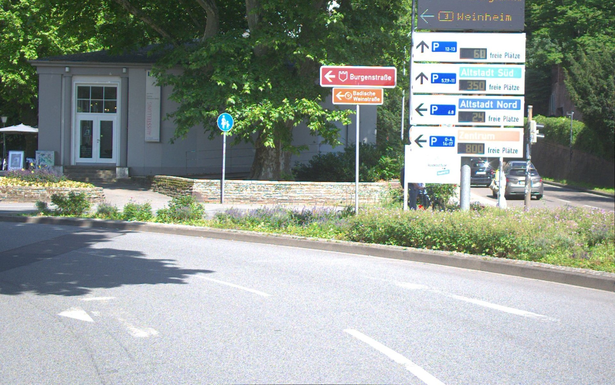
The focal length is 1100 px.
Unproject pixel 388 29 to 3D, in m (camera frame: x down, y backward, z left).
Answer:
(-6.20, -43.29, -3.29)

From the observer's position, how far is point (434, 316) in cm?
1142

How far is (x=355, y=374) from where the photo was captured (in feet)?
27.0

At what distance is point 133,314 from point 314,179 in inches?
1310

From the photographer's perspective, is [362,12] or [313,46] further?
[362,12]

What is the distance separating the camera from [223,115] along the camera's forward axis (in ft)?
133

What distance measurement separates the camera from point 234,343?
970cm

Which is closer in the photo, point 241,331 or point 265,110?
point 241,331

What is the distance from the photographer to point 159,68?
4794cm

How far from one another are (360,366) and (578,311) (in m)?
4.32

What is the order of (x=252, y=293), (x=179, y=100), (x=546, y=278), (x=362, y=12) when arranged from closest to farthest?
(x=252, y=293)
(x=546, y=278)
(x=362, y=12)
(x=179, y=100)

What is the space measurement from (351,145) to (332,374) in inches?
1594

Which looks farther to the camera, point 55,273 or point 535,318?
point 55,273

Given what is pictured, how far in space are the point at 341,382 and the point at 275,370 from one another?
772 millimetres

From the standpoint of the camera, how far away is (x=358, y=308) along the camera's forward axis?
39.8 ft

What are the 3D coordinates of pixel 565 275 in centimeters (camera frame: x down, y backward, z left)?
(118, -1507, -356)

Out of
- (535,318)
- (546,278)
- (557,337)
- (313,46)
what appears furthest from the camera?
(313,46)

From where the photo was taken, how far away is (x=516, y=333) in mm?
10338

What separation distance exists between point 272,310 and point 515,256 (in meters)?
6.36

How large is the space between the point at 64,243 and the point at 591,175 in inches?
1882

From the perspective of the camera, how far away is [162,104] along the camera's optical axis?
48.0 m

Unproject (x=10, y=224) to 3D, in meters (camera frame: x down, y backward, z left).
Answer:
(0.85, -26.11, 7.02)

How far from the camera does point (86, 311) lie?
1191 centimetres
